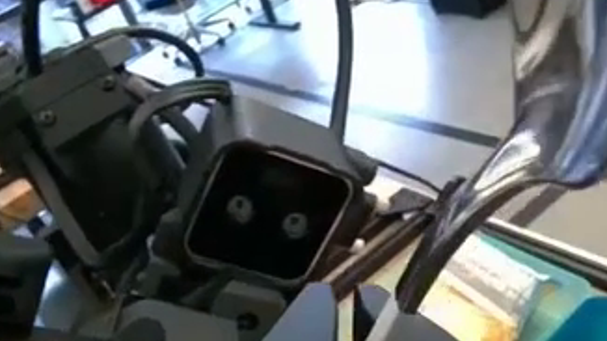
Of the spot at pixel (x=179, y=166) and the spot at pixel (x=494, y=263), which sits deeper in the scene?
[A] the spot at pixel (x=179, y=166)
[B] the spot at pixel (x=494, y=263)
B
I need to know which of the spot at pixel (x=82, y=233) and the spot at pixel (x=367, y=6) is farther from the camera.
[A] the spot at pixel (x=367, y=6)
[B] the spot at pixel (x=82, y=233)
A
The spot at pixel (x=82, y=233) and the spot at pixel (x=179, y=166): distance?
[A] 21 cm
[B] 5 cm
[C] 10 cm
B
